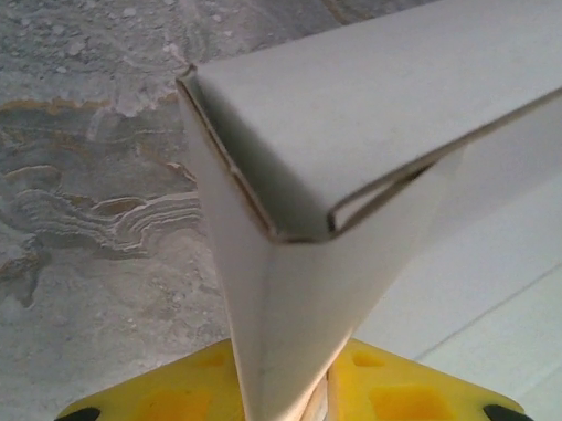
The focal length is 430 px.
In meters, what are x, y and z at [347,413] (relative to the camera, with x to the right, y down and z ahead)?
(0.010, 0.029, 0.062)

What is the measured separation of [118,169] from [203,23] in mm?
63

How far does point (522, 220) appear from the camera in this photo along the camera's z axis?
0.582 ft

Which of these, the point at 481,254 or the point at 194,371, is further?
the point at 481,254

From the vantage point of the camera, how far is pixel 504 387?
194 millimetres

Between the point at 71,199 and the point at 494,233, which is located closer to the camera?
the point at 71,199

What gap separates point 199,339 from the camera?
0.533 feet

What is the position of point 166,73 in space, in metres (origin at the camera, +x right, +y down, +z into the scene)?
(-0.042, -0.050, 0.157)

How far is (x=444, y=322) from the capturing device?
18.8 centimetres

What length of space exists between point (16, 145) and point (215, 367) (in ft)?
0.356

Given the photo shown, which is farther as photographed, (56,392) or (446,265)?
(446,265)

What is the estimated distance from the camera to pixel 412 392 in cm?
7.1

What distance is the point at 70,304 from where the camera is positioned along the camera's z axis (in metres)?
0.146

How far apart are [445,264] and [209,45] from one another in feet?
0.405

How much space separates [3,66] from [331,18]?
0.124m

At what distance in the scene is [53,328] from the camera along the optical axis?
14.4 centimetres

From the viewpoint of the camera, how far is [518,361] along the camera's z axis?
0.198m
